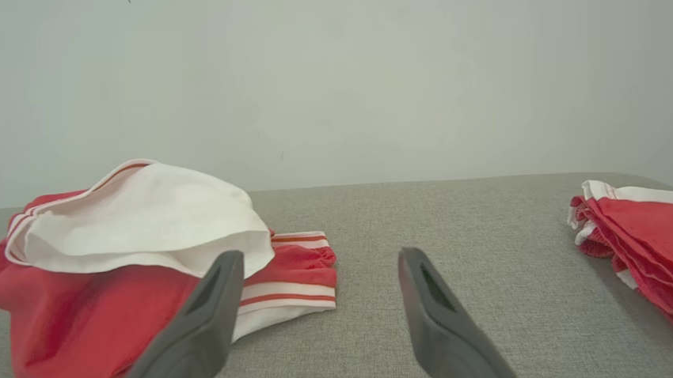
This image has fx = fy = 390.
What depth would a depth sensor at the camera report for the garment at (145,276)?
Roughly 20.5 centimetres

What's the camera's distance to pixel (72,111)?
Roughly 66.3 centimetres

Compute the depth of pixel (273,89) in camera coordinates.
Roughly 62.6 centimetres

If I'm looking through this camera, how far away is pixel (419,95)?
Roughly 61.1 centimetres

